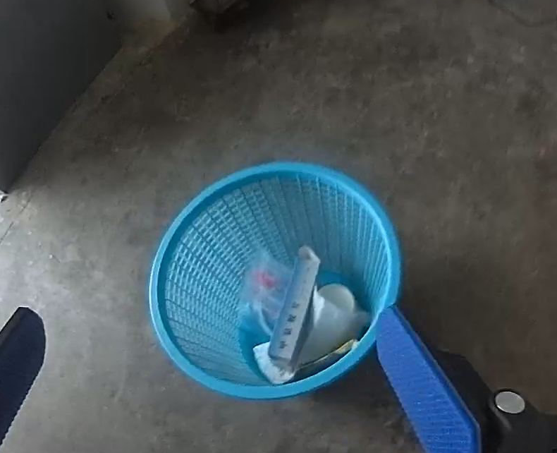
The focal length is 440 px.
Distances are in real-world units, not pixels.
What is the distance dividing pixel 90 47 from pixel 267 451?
1.02 meters

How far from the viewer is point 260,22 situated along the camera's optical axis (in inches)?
39.23

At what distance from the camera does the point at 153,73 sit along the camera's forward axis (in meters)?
0.99

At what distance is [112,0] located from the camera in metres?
1.05

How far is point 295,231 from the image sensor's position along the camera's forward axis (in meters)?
0.55

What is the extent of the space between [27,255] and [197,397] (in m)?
0.48

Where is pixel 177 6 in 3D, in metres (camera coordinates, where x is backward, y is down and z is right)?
(-1.074, -0.610, -0.267)

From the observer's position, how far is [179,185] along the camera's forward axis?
0.78m

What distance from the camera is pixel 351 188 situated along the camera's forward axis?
1.481 feet

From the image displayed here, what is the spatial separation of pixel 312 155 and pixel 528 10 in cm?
68.1

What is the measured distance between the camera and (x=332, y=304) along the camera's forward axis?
1.560 feet

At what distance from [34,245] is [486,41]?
1.05 meters

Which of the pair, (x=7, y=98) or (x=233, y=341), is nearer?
(x=233, y=341)

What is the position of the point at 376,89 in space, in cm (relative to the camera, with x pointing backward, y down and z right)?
(-79.5, -25.9, 19.3)

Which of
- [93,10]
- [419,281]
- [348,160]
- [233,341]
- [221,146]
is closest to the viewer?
[233,341]

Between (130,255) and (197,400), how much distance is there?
0.29 m

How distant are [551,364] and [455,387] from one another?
1.801 ft

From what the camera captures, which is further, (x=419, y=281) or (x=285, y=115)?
(x=285, y=115)

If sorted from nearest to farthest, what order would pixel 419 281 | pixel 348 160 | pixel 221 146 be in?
pixel 419 281 → pixel 348 160 → pixel 221 146

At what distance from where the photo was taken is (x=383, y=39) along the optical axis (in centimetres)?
86.4

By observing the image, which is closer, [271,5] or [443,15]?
[443,15]

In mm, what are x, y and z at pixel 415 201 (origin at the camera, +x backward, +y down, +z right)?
(-654, -36, 215)

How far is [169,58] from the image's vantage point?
1.00 metres
